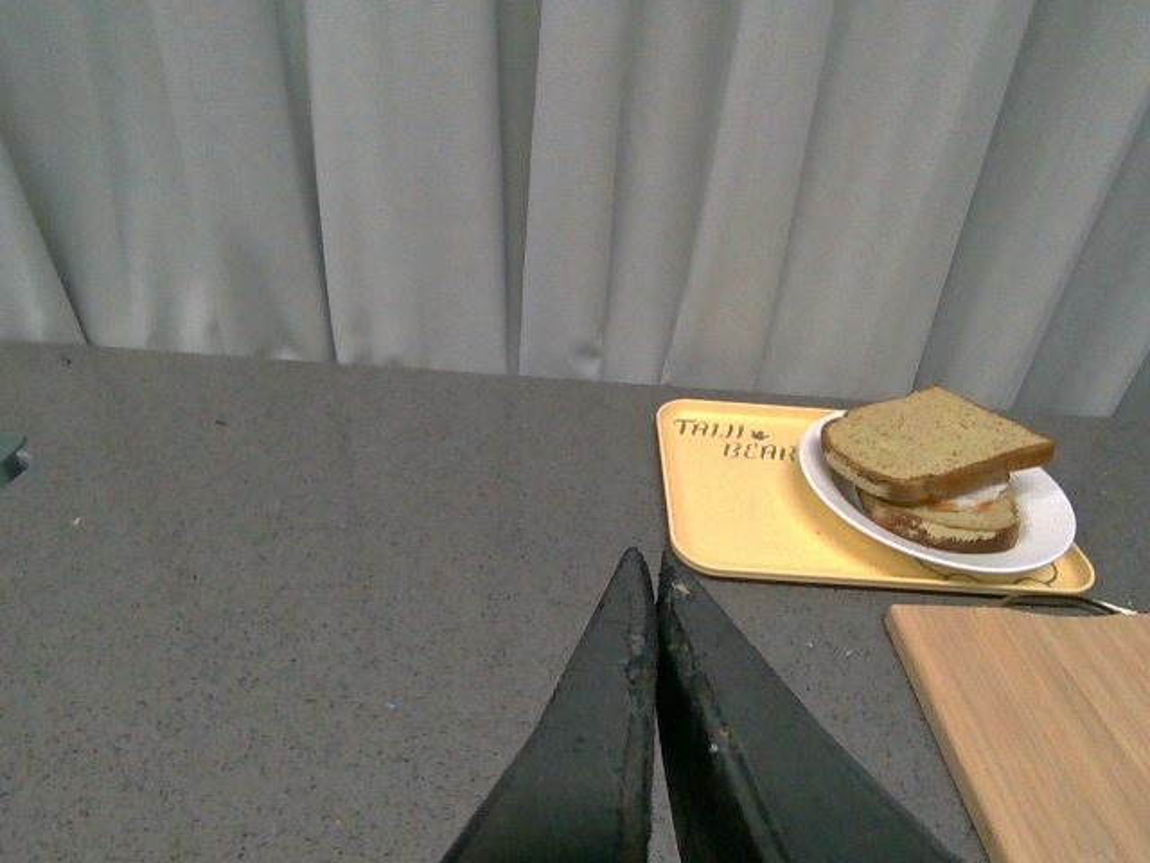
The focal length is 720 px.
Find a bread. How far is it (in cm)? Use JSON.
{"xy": [928, 444], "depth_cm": 53.5}
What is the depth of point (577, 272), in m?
0.660
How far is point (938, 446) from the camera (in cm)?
53.1
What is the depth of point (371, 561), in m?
0.495
